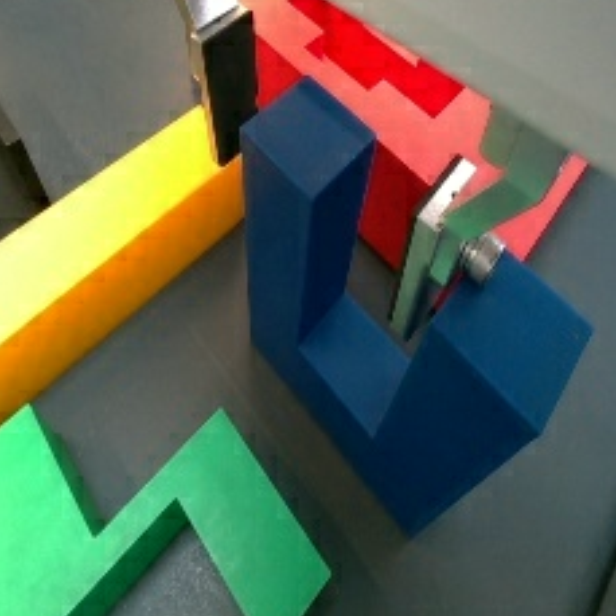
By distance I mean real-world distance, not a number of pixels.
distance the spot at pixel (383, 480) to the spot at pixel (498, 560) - 2.3 inches
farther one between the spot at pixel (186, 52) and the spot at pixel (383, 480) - the spot at pixel (186, 52)
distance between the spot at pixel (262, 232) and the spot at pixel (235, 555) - 3.3 inches
